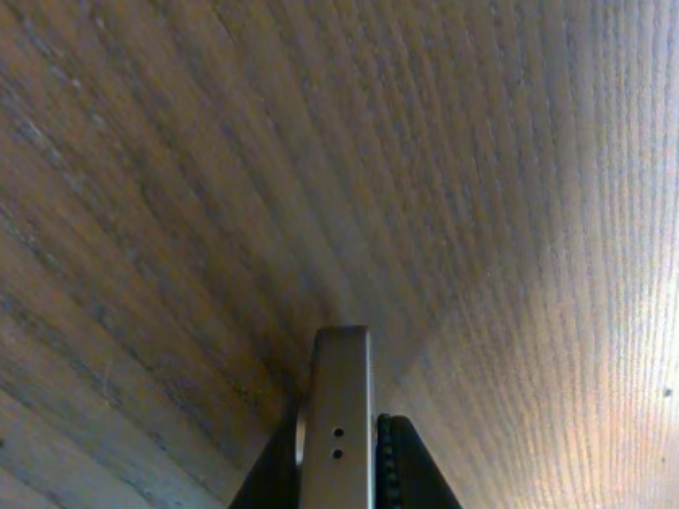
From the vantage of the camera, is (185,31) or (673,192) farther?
(673,192)

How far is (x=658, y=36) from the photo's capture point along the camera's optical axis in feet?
0.32

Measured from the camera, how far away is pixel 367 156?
78 mm

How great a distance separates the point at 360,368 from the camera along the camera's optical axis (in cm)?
8.3

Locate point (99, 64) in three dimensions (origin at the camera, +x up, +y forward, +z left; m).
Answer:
(0.020, 0.056, 0.025)

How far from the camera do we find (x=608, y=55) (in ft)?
0.31

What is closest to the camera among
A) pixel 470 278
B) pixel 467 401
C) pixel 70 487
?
pixel 70 487

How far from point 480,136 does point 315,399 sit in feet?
0.16

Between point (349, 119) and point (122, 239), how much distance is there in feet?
0.11

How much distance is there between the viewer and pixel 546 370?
13.7 centimetres

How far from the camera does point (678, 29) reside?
0.10m

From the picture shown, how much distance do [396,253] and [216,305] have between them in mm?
31

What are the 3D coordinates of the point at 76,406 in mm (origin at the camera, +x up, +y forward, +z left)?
(-21, 73, 36)

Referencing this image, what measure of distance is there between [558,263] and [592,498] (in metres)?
0.15

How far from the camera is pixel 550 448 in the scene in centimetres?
16.4

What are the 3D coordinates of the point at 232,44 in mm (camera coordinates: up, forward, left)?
(24, 61, 12)

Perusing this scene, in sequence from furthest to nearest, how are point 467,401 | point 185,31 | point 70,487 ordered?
point 467,401 > point 70,487 > point 185,31

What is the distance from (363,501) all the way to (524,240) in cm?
6.3

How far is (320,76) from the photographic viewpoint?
0.07 metres

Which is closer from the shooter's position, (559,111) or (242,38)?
(242,38)

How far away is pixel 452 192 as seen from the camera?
8.9cm

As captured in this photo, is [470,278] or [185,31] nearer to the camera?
[185,31]

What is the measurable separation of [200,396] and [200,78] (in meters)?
0.05
